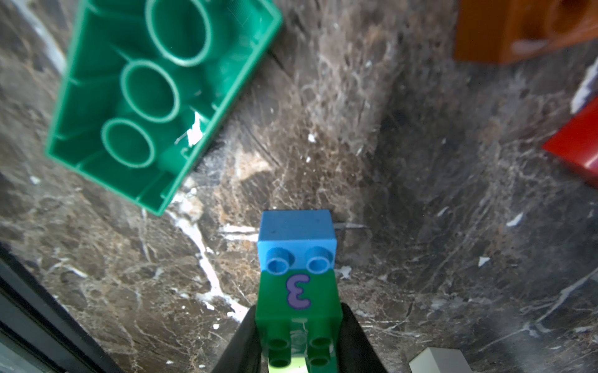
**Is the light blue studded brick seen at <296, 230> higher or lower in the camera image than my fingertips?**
In the camera image, the light blue studded brick seen at <296, 230> appears higher than the fingertips.

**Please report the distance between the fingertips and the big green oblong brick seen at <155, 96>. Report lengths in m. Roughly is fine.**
Close to 0.09 meters.

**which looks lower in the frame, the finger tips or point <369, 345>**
Point <369, 345> is lower in the frame.

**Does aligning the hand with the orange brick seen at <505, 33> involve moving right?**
Yep.

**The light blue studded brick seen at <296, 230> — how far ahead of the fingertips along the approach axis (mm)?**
Roughly 7 millimeters ahead of the tips.

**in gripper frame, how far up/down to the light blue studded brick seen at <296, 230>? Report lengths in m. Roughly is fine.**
The gripper should go 0.04 meters up.

